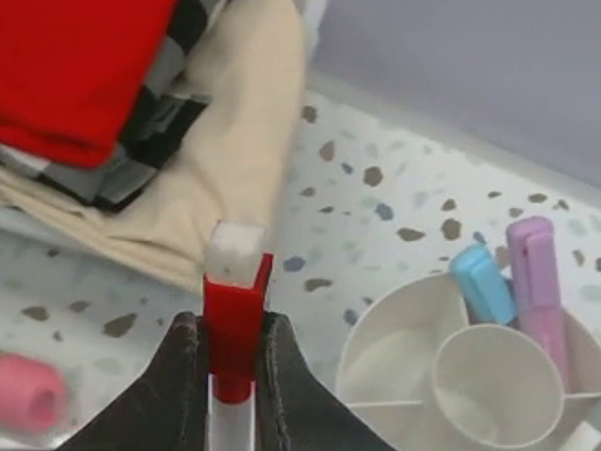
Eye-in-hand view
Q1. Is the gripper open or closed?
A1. Closed on an object

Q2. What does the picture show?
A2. A dark gripper holds a red and white object above a speckled surface, with folded cloths at the upper left and a round white organiser holding blue and purple markers at the lower right.

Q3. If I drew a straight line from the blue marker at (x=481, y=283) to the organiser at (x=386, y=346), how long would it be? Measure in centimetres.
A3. Close to 6.2 cm.

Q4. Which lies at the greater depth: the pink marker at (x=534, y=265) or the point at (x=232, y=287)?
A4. Probably the pink marker.

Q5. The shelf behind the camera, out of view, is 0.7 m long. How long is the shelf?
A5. 0.7 m

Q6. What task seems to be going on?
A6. The gripper seems to be moving a marker-like object, perhaps to put it in the organiser.

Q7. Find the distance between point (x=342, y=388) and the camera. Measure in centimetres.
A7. Roughly 36.7 cm from the viewpoint.

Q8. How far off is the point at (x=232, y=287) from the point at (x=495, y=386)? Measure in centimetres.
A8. Just about 27.3 cm.

